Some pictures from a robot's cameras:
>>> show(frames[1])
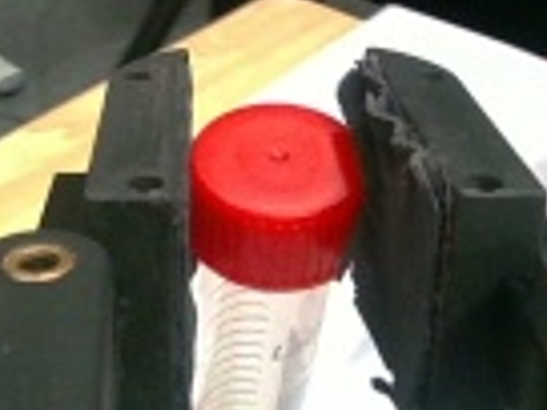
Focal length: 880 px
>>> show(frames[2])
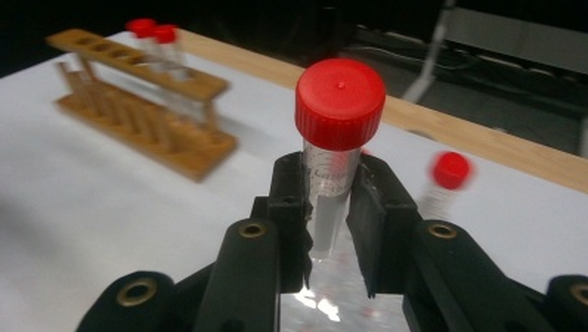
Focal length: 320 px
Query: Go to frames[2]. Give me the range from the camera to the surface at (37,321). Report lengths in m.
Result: About 0.231 m
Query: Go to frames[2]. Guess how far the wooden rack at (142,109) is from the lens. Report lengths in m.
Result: About 0.319 m
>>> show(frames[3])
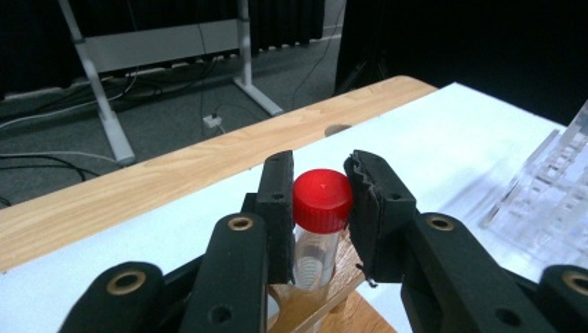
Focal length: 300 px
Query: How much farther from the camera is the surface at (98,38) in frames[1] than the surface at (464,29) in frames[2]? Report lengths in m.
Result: 0.267 m
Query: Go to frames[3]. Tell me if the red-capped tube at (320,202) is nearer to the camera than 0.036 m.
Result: Nope
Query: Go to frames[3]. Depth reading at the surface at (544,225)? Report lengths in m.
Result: About 0.233 m
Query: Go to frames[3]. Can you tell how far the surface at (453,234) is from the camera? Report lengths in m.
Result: About 0.066 m
